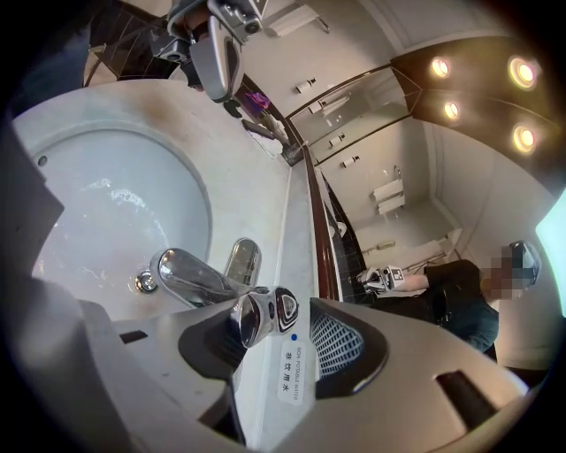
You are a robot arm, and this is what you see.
Find a lever. Give the pixel, then the depth in meters. It may not be in the frame, in which case answer "n/a".
Answer: (259, 318), 0.096 metres
Give the depth of the spot at (201, 295) relative to the camera.
Answer: 0.100 metres
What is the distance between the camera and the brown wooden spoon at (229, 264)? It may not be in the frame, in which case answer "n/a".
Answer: n/a
i need the depth for the spot at (211, 287)
Answer: 0.100 metres
